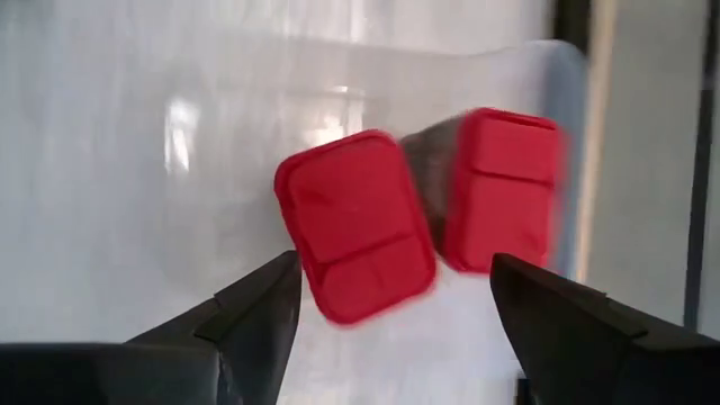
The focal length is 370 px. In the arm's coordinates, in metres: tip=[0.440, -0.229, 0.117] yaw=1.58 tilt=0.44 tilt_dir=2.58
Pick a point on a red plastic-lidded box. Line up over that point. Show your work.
Red plastic-lidded box: pixel (356, 225)
Spot straight below the gripper: (372, 255)
Error right in the picture ≈ -0.006 m
Error up in the picture ≈ 0.011 m
Picture right, in the arm's axes = (cos(yaw), sin(yaw)) = (cos(1.58), sin(1.58)) = (-0.009, 1.000)
Picture up, in the arm's axes = (-sin(yaw), cos(yaw)) = (-1.000, -0.009)
Move = error right × picture right + error up × picture up = -0.006 × (-0.009, 1.000) + 0.011 × (-1.000, -0.009) = (-0.011, -0.006) m
Goal = tip + move = (0.440, -0.229) + (-0.011, -0.006) = (0.429, -0.235) m
Length of the move = √((-0.011)² + (-0.006)²) = 0.013 m
Lined up before the move (within 0.02 m)? 0.013 < 0.02, so yes
